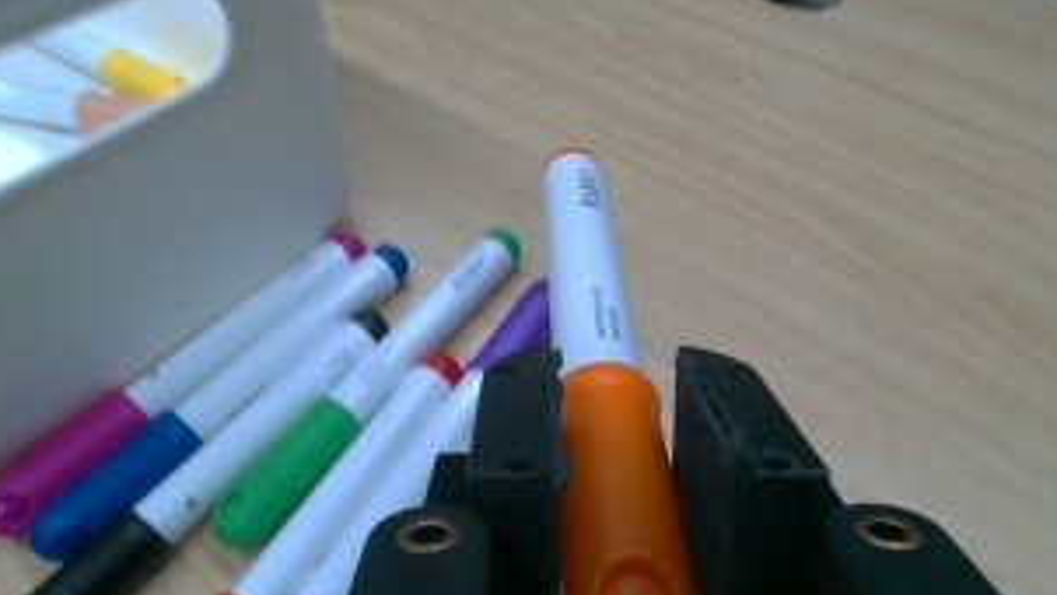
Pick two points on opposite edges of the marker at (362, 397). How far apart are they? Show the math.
True size: about 13.1 cm
Opposite edges: (221, 539), (518, 242)
Size in pixels = sqrt((518 - 221)^2 + (539 - 242)^2) = 420 px
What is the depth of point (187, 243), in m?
0.210
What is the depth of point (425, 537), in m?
0.073
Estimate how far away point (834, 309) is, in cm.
26.4
